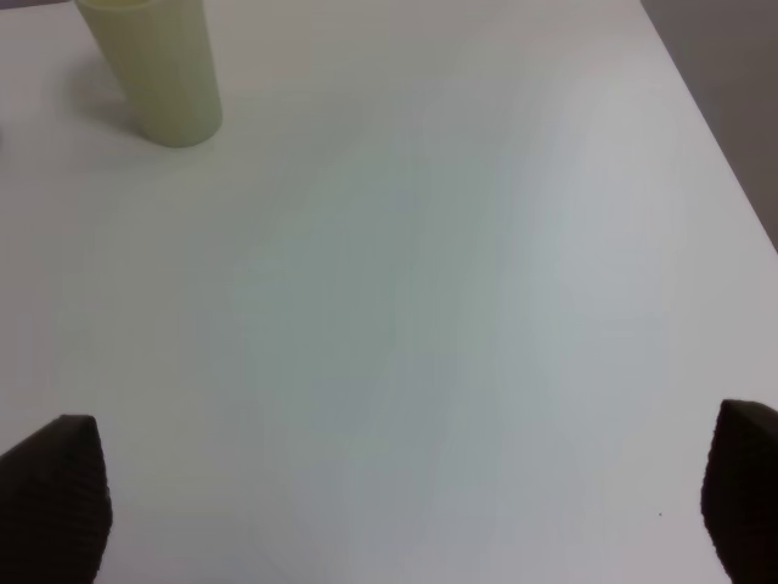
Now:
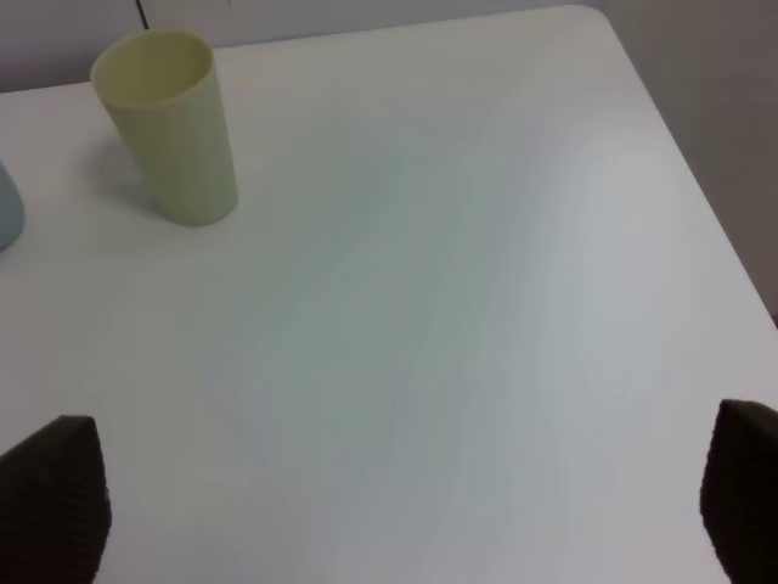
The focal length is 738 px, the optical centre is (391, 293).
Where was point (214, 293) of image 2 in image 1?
[198, 214]
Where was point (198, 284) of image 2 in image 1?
[182, 204]
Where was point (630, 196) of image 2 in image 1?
[628, 123]
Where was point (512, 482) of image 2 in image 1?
[500, 401]
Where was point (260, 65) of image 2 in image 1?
out of view
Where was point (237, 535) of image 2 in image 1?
[220, 450]
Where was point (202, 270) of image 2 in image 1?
[186, 191]
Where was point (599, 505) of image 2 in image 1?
[588, 425]
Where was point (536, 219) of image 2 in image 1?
[531, 145]
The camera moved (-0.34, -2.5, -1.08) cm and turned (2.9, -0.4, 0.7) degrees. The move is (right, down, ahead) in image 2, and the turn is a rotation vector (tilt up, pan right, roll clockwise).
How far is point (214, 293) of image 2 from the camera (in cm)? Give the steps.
Match in image 1: (198, 214)
Lens distortion: small
Corrected for the turn = (198, 214) rotated by (-2.9, 0.4, -0.7) degrees = (204, 254)
Shift in y = 254 - 293 = -39 px
Pixels from centre = 254 - 293 = -39 px
Depth = (focal length · move down - pixels from centre · move ahead) / shift = (738 · (-2.5) - (-39) · (-1.08)) / (-39) = (-1845 - 42.12) / (-39) = -1887.12 / (-39) = 48.4 cm
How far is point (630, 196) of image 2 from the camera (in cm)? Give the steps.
Match in image 1: (628, 123)
Lens distortion: small
Corrected for the turn = (628, 123) rotated by (-2.9, 0.4, -0.7) degrees = (629, 159)
Shift in y = 159 - 196 = -37 px
Pixels from centre = 159 - 293 = -134 px
Depth = (focal length · move down - pixels from centre · move ahead) / shift = (738 · (-2.5) - (-134) · (-1.08)) / (-37) = (-1845 - 144.72) / (-37) = -1989.72 / (-37) = 53.8 cm
